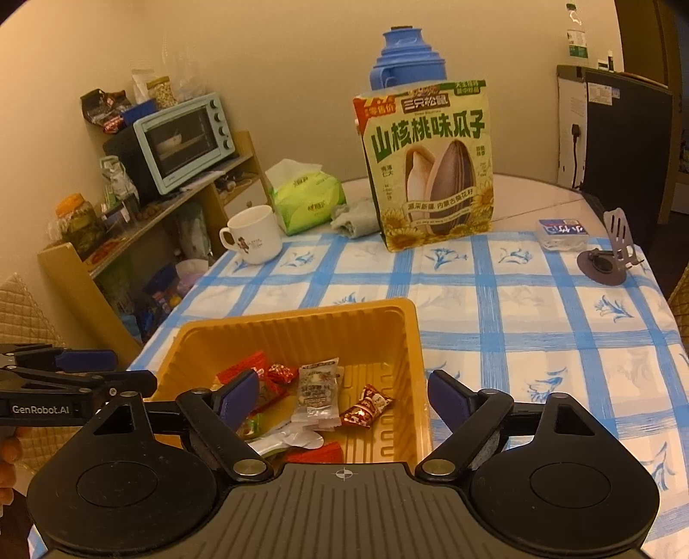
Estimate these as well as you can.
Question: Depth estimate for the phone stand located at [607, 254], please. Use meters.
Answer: Its depth is about 0.374 meters.

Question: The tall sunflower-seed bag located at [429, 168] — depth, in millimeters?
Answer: Estimated at 423 millimeters.

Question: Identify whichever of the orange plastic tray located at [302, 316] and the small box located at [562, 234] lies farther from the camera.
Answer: I'd go with the small box.

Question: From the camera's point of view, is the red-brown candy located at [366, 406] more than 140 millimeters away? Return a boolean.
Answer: true

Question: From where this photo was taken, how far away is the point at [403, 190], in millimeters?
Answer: It's roughly 436 millimeters from the lens.

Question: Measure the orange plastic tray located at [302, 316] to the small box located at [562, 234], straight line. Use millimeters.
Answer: That's roughly 401 millimeters.

